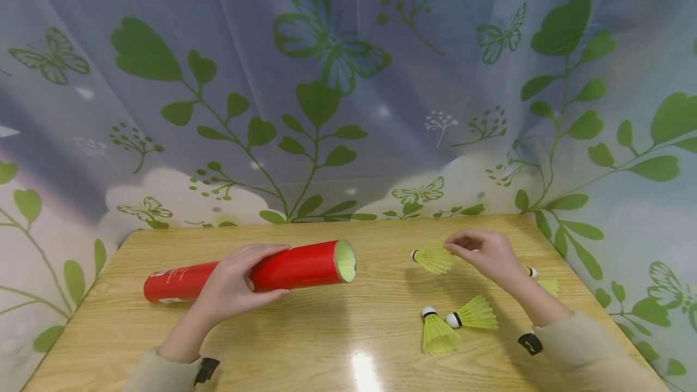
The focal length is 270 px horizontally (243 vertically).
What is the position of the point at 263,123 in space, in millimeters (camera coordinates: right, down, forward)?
(-139, -132, 451)

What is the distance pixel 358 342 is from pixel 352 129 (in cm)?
40.4

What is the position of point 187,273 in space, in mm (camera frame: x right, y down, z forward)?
(-278, 149, 473)

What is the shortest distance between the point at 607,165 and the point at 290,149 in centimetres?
52.0

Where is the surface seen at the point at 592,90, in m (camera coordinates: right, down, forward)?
(0.382, -0.184, 0.430)

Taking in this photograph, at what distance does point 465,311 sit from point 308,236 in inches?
14.55

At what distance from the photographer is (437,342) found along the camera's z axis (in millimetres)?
467

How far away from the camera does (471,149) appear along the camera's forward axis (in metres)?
0.526

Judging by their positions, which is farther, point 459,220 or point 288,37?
point 459,220

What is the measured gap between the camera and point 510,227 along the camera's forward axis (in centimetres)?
66.9

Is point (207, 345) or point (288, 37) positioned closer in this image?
point (288, 37)

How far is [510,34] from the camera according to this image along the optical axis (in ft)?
1.192

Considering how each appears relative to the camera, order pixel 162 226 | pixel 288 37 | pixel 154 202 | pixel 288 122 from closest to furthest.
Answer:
pixel 288 37, pixel 288 122, pixel 154 202, pixel 162 226

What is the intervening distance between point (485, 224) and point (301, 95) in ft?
1.835

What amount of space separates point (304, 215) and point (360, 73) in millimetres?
374

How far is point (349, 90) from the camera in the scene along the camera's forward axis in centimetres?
40.9

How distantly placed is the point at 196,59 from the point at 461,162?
49.3 centimetres

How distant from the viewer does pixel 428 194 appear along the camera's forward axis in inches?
24.15

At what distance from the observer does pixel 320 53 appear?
1.215ft

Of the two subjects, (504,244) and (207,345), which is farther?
(207,345)

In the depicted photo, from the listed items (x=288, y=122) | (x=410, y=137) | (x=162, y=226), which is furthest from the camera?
(x=162, y=226)

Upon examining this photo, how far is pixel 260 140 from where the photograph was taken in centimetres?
47.4

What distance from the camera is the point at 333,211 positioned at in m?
0.648
